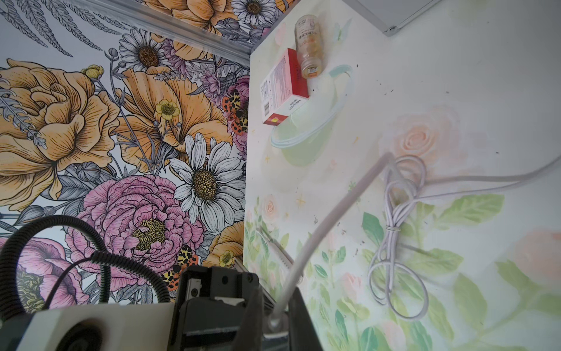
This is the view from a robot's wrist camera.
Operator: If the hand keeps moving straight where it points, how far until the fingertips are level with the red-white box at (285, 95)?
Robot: 39.7 cm
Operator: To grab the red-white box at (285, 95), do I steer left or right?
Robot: right
